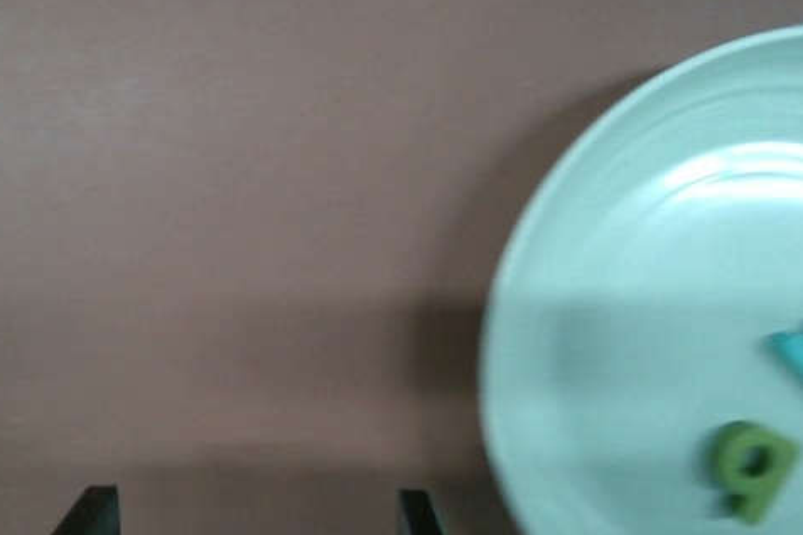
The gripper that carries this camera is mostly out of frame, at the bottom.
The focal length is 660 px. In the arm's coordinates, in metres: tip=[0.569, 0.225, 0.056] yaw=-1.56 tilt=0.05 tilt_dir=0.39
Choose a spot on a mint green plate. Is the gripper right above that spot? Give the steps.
Mint green plate: at (677, 240)
Spot straight below the gripper: (274, 440)
Gap right in the image ~ 0.133 m
Gap up in the image ~ 0.068 m
Image right, in the arm's axes = (cos(yaw), sin(yaw)) = (cos(-1.56), sin(-1.56)) = (0.011, -1.000)
Image up, in the arm's axes = (-sin(yaw), cos(yaw)) = (1.000, 0.011)
Move = gap right * image right + gap up * image up = 0.133 * (0.011, -1.000) + 0.068 * (1.000, 0.011) = (0.069, -0.132) m
Goal = tip + move = (0.569, 0.225) + (0.069, -0.132) = (0.638, 0.093) m
Length of the move = sqrt(0.069**2 + (-0.132)**2) = 0.149 m
Lined up (within 0.02 m)? 0.149 >= 0.02, so no
